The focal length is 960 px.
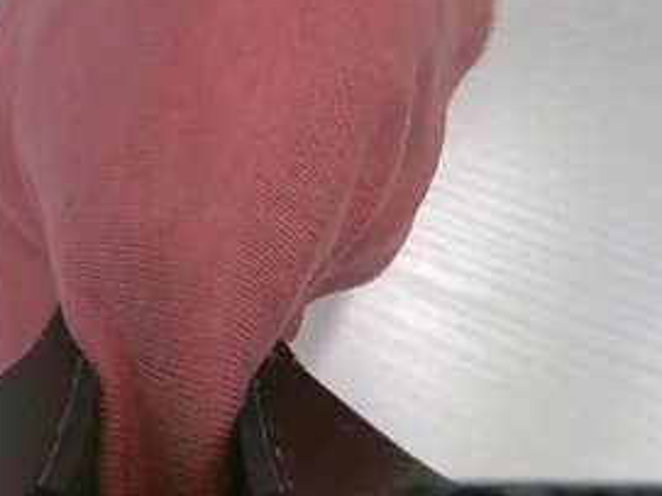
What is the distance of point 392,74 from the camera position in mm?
130

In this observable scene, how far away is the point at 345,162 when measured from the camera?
122 mm

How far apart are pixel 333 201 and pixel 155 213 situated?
0.025 m

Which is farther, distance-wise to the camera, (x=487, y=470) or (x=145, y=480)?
(x=487, y=470)

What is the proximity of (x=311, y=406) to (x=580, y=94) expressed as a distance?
0.870ft

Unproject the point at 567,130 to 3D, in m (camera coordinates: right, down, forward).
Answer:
(0.079, -0.040, 0.337)

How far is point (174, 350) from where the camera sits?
0.333 feet

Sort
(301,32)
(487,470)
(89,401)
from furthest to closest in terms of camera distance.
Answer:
(487,470) > (301,32) > (89,401)

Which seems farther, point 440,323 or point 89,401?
point 440,323

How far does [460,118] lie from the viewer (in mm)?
338

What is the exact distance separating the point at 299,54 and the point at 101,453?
5.4cm

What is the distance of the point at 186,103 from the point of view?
110mm

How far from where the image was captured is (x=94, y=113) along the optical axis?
0.112m

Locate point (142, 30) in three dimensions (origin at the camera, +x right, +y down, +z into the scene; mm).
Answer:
(-23, -27, 116)

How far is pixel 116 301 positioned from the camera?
4.06 inches

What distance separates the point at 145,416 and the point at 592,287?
0.250 metres

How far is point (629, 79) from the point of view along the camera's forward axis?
33.9 cm

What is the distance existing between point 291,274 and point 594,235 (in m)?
0.236

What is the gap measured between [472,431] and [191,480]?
23.2 centimetres

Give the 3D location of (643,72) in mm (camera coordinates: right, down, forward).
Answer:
(104, -60, 340)

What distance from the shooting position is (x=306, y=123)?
11.6 cm

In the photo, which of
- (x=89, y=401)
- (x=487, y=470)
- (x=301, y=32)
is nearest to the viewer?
(x=89, y=401)
